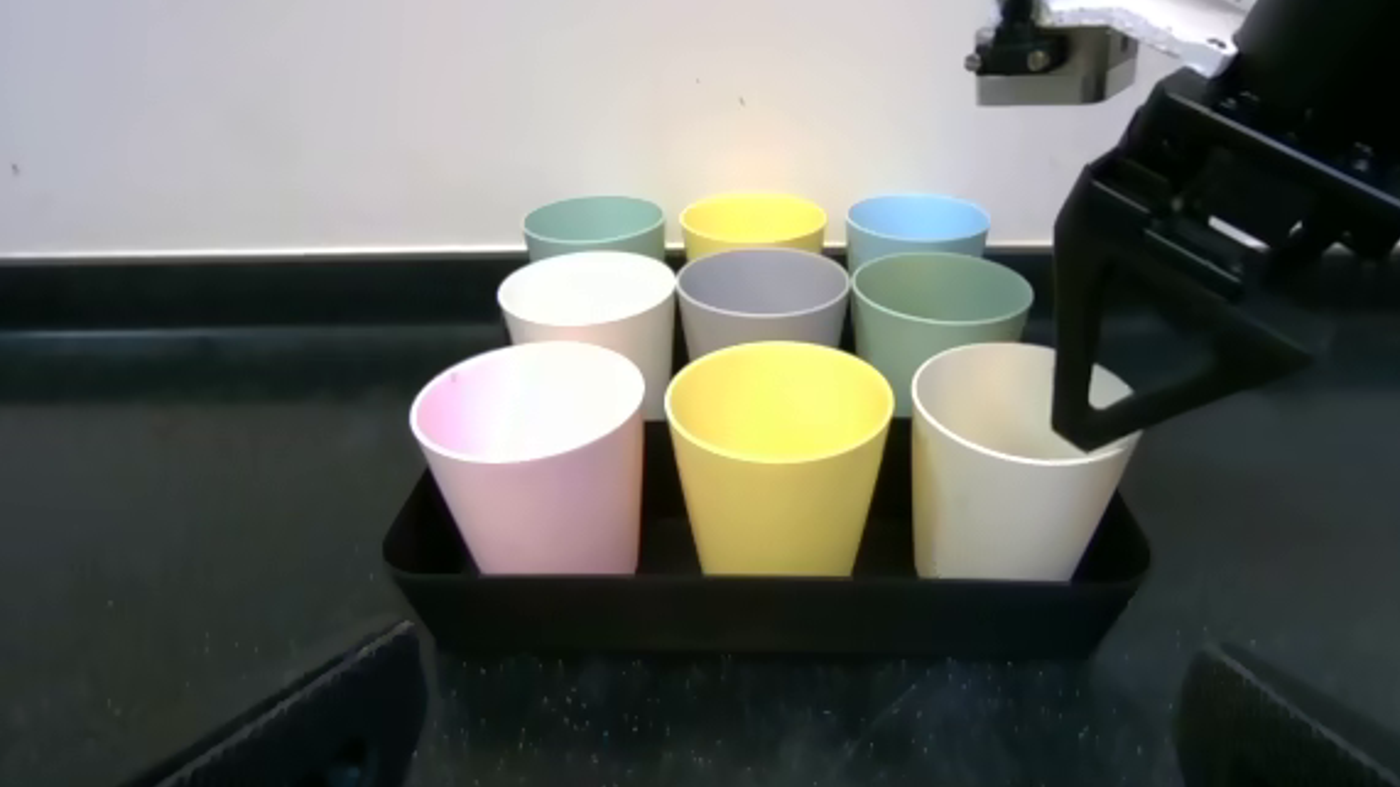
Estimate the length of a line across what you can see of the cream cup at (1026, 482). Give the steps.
Physical span ≈ 8.3 cm
Edges: (1026, 344), (1026, 579)
Span in the image = 579 - 344 = 235 px
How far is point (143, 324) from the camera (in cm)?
48.5
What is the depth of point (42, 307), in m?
0.479
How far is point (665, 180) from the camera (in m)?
0.459
